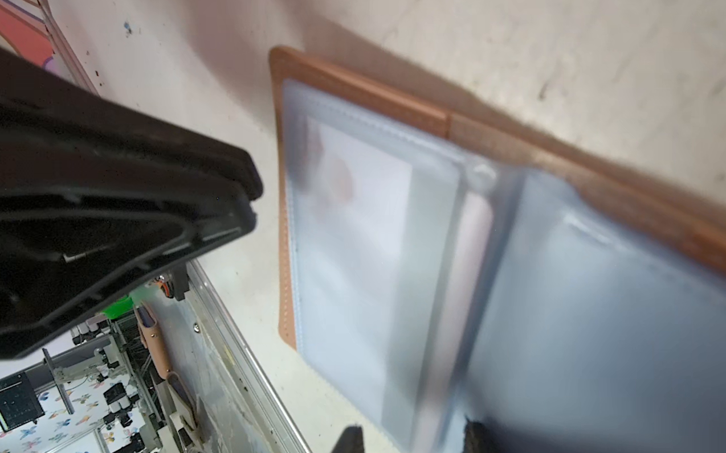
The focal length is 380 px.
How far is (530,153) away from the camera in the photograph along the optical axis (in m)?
0.063

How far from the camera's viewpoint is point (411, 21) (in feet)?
0.246

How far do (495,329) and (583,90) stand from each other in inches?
2.00

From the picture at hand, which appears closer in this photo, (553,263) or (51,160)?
(553,263)

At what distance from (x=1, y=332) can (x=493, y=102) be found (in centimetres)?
13.0

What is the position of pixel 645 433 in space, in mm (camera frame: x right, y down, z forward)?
(50, 34, 61)

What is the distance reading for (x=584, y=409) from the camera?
70 mm

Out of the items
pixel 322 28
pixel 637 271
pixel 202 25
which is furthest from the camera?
pixel 202 25

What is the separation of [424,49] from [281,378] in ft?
0.703

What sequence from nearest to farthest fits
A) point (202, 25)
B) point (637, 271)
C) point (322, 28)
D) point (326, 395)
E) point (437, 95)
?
point (637, 271)
point (437, 95)
point (322, 28)
point (202, 25)
point (326, 395)

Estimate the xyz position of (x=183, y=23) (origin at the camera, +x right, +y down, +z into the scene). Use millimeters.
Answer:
(-74, -81, 177)

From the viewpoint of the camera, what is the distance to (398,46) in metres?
0.080

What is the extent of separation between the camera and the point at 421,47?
2.95 inches

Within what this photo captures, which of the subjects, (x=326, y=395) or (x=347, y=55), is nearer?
(x=347, y=55)

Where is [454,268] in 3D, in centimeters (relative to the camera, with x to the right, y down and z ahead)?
(2.1, 0.9, 8.5)

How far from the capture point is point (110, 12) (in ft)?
0.891

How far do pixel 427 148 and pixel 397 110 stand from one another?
0.011 meters

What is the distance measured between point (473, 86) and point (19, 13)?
25.98 inches

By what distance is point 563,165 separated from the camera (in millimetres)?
59

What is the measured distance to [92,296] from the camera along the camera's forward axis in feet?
0.375

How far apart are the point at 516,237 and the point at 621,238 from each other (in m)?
0.019

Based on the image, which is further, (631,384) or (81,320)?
(81,320)

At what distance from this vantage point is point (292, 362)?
21.5 centimetres
